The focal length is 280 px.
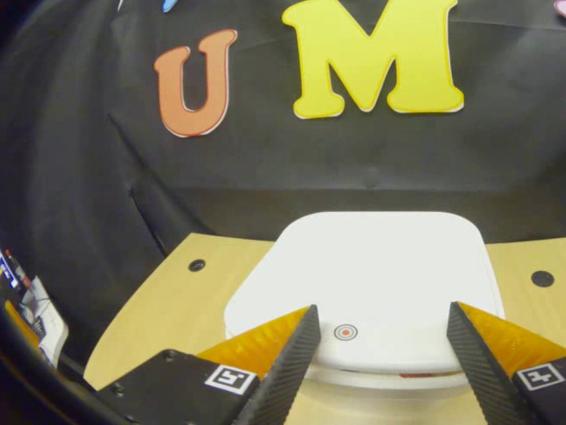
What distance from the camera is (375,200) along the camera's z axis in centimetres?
55.8

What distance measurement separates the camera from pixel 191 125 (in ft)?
2.258

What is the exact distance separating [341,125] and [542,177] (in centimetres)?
43.1

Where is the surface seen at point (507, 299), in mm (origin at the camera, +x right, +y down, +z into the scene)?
(397, 202, 369)

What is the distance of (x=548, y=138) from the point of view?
0.312 m

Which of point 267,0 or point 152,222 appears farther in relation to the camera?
point 152,222

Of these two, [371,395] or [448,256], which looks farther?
[448,256]

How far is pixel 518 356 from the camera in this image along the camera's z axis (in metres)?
0.063

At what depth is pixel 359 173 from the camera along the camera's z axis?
0.547m

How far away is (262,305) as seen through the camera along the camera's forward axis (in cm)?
20.0

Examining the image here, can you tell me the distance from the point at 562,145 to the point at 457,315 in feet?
1.629

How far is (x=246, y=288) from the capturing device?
0.224 meters

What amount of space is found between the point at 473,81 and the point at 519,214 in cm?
34.1

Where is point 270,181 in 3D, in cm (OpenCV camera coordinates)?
(-3.0, -8.1, 65.7)

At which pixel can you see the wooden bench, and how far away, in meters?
(562, 278), 0.334 meters

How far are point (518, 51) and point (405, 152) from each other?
0.322 meters

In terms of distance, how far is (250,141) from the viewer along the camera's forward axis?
631 millimetres

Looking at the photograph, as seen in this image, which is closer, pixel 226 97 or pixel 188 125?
pixel 226 97
